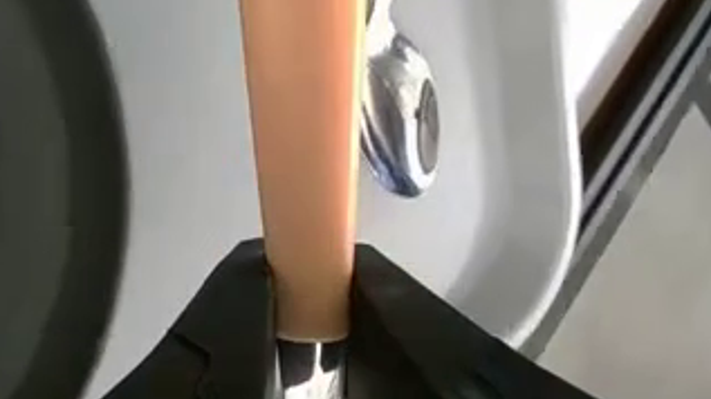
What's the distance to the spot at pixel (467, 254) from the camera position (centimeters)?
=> Approximately 32 centimeters.
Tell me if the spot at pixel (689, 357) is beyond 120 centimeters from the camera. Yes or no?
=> Yes.
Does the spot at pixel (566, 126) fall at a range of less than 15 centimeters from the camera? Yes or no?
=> No.
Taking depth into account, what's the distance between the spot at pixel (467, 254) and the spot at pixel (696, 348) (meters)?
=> Approximately 1.94 meters.
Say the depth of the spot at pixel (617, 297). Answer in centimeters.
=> Approximately 180 centimeters.
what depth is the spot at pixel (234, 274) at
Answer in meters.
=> Approximately 0.09 meters.
